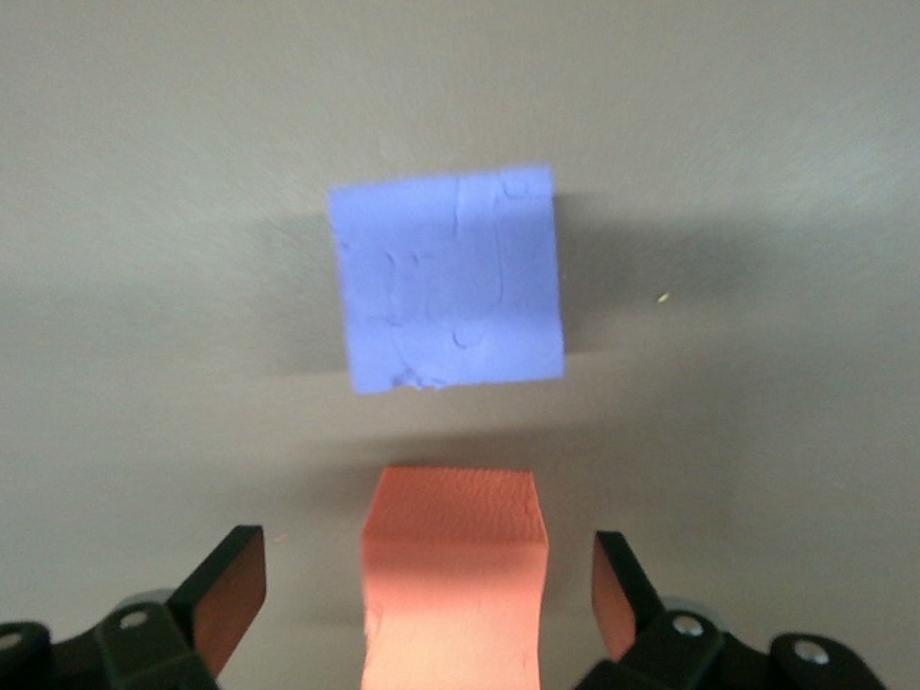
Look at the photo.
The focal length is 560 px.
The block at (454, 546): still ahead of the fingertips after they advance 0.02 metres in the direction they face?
No
